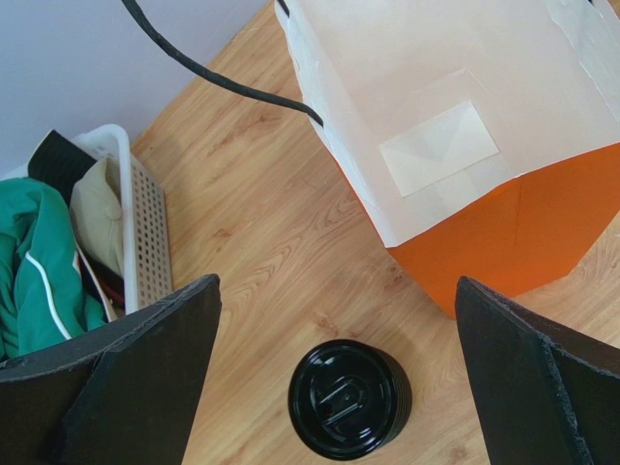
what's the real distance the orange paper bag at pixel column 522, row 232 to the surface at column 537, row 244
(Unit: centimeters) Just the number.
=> 3.8
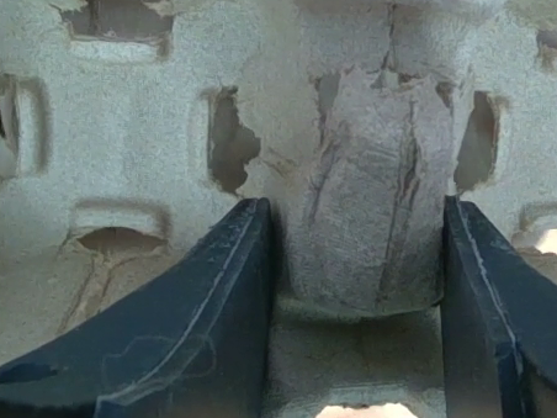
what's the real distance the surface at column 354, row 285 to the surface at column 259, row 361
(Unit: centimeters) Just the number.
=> 2.1
